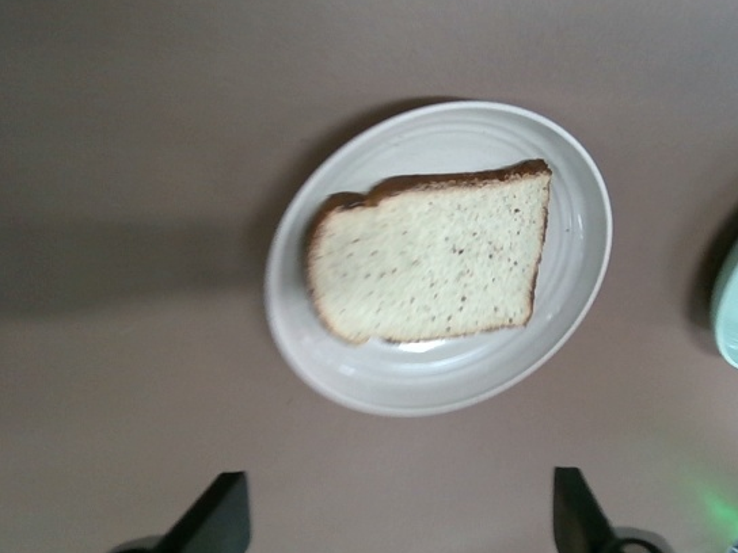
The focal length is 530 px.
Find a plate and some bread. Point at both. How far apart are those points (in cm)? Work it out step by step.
Plate: pixel (579, 222), depth ≈ 31.7 cm
Bread: pixel (430, 256), depth ≈ 29.5 cm
Offset in the image plane ≈ 9.2 cm
Depth offset = 31.7 - 29.5 = 2.2 cm
Distance = sqrt(offset in the image plane^2 + depth offset^2) = sqrt(9.2^2 + 2.2^2) = 9.5 cm
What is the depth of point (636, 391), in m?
0.454
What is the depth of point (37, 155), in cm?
22.3
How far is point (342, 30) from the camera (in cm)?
23.5
